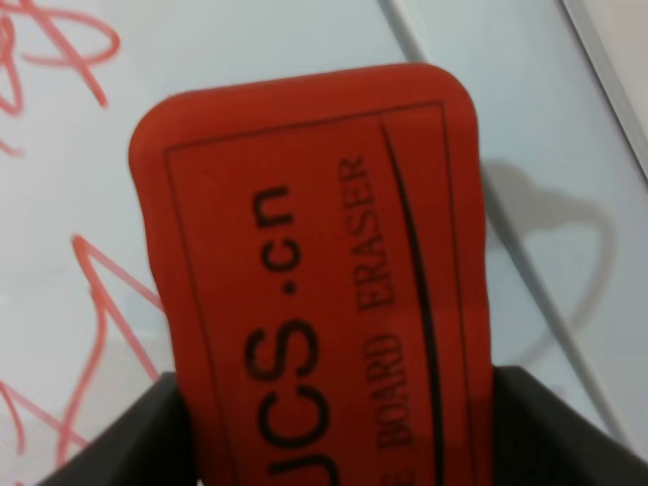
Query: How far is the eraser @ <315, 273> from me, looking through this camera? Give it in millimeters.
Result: ~112mm
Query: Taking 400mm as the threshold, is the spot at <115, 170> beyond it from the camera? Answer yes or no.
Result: no
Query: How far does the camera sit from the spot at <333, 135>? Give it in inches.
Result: ~4.3in
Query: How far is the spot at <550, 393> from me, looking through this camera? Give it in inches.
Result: ~4.4in
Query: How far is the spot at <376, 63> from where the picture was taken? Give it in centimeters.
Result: ~17.5cm
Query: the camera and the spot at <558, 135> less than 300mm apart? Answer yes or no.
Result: yes
